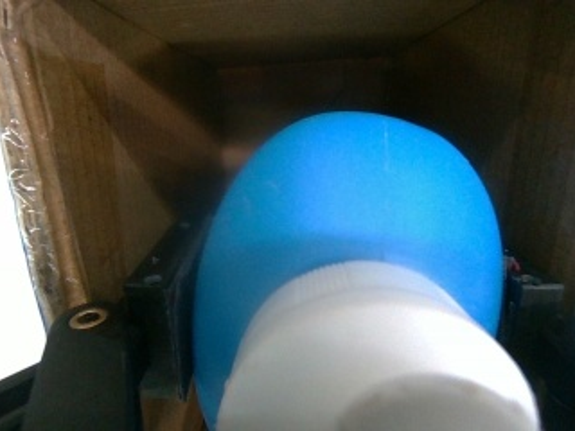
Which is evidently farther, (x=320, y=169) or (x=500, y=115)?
(x=500, y=115)

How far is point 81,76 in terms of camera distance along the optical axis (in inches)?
2.93

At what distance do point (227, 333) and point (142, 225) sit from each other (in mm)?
32

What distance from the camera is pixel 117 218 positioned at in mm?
75

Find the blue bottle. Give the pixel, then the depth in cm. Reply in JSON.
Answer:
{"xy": [353, 223], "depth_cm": 6.9}

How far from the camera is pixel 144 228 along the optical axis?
88 mm

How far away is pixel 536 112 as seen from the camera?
0.09 meters

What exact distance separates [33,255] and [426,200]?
7.1 cm

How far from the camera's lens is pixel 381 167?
7.2cm

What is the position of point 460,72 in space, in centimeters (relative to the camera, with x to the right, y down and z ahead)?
(4.6, -3.8, 10.4)

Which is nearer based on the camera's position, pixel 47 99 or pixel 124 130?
pixel 47 99

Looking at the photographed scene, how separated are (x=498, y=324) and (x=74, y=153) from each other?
0.284 ft

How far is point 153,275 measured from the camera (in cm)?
7.1

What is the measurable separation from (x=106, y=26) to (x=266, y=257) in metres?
0.06

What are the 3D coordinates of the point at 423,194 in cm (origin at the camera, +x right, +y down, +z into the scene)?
(2.5, -0.4, 7.2)

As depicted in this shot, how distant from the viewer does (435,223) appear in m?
0.07

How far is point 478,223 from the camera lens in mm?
75
